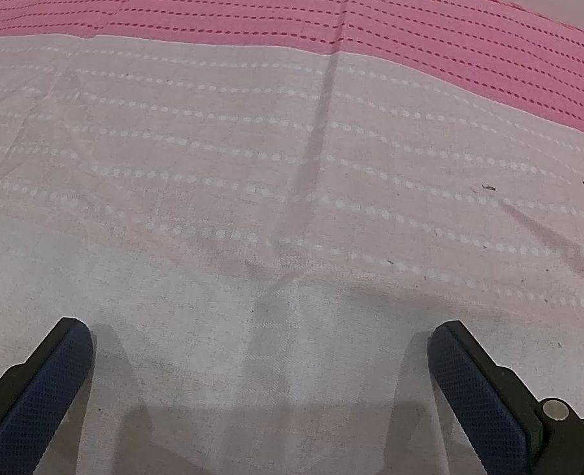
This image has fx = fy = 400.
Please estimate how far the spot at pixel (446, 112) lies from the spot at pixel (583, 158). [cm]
Roughly 8.9 cm in a straight line.
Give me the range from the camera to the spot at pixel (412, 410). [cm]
The camera is 10.4 cm from the spot at pixel (412, 410).
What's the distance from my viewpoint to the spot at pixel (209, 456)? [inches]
The camera is 3.7 in from the spot at pixel (209, 456).
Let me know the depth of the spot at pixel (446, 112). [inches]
About 6.9 in from the camera.
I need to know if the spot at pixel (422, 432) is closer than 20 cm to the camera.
Yes.
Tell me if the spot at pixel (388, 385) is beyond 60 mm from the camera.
Yes.
